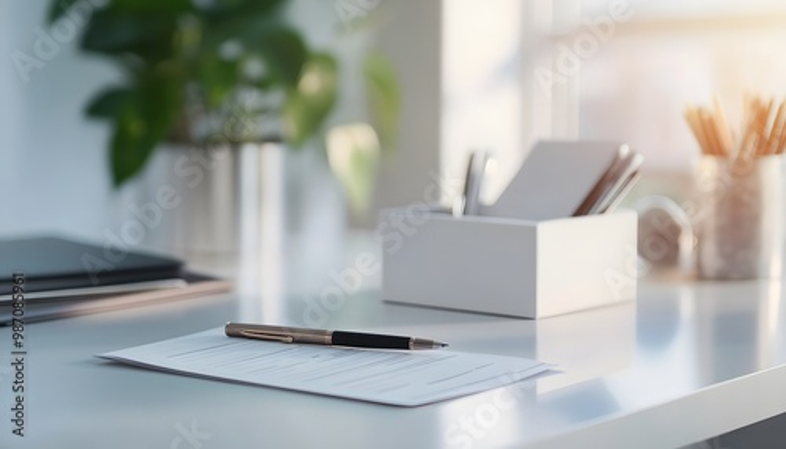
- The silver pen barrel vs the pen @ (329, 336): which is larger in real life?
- The pen.
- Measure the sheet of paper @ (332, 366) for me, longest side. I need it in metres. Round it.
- Approximately 0.3 m.
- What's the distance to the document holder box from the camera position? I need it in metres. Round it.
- Approximately 1.4 m.
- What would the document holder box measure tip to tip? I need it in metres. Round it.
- Approximately 0.2 m.
